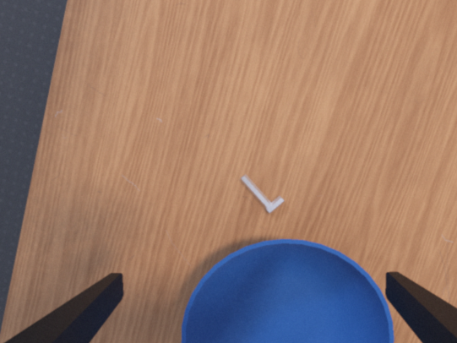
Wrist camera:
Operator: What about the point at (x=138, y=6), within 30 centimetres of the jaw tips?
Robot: yes
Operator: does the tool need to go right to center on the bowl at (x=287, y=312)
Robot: yes
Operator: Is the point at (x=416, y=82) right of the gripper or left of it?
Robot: right
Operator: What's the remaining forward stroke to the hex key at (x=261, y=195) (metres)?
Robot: roughly 0.117 metres
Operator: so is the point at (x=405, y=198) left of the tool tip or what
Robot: no
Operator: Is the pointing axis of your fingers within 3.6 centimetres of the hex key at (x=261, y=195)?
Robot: yes
